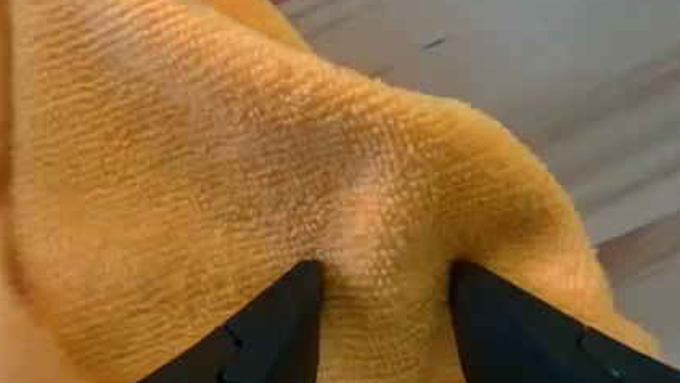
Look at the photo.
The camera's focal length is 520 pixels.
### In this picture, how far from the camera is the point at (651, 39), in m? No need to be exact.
0.13 metres

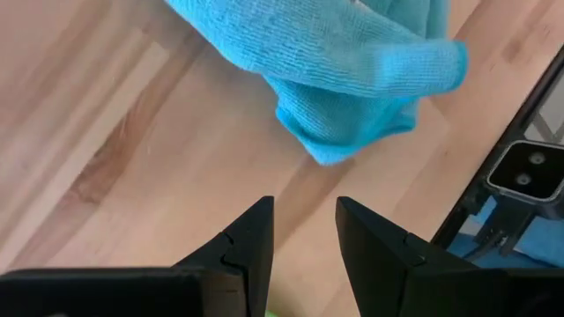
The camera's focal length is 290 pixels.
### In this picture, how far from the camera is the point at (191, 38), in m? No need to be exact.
0.14 metres

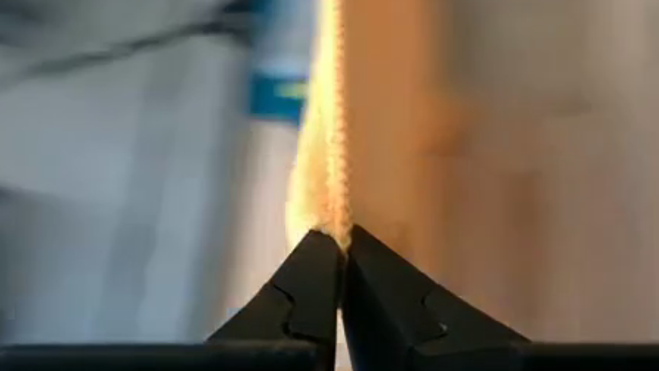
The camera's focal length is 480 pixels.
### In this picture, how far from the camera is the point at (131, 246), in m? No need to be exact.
2.00 metres

